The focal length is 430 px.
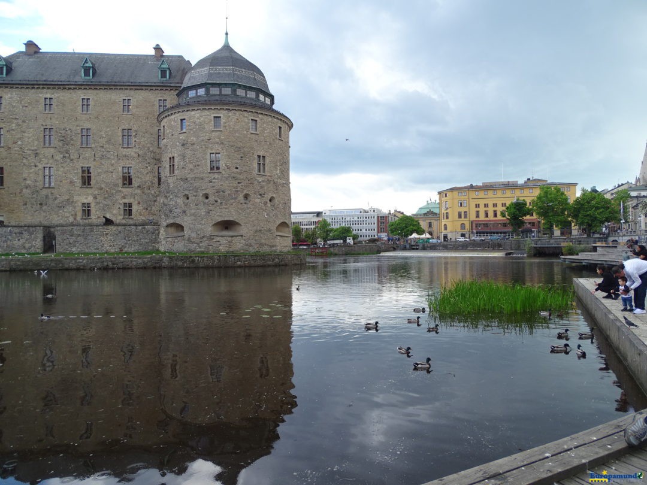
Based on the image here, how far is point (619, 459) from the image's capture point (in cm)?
394

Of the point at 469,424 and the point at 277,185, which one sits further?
the point at 277,185

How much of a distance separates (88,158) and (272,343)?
42.9 m

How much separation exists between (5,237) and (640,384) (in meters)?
48.5

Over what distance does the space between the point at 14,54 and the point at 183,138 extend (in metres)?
23.3

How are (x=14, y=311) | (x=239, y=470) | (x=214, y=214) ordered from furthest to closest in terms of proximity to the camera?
(x=214, y=214) → (x=14, y=311) → (x=239, y=470)

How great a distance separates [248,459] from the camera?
4.88 meters

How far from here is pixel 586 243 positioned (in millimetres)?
50469

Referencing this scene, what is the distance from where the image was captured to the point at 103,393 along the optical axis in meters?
6.80

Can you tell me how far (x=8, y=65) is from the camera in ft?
145

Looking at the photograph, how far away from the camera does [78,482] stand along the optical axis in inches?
174

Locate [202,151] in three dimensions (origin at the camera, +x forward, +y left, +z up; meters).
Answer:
(39.91, 11.19, 8.42)

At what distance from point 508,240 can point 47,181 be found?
2592 inches

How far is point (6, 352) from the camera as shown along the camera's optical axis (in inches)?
362

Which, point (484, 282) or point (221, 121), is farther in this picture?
point (221, 121)

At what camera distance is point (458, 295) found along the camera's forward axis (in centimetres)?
1445

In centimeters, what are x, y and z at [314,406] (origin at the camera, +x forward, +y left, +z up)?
(632, 13, -239)

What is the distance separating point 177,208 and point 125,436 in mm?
37487

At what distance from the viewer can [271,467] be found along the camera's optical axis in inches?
184

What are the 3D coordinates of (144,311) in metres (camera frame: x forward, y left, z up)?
(14.48, 6.00, -2.31)

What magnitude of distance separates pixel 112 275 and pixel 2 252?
60.2ft

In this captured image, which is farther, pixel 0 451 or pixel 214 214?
pixel 214 214

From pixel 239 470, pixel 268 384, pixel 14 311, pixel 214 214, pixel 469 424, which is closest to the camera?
pixel 239 470
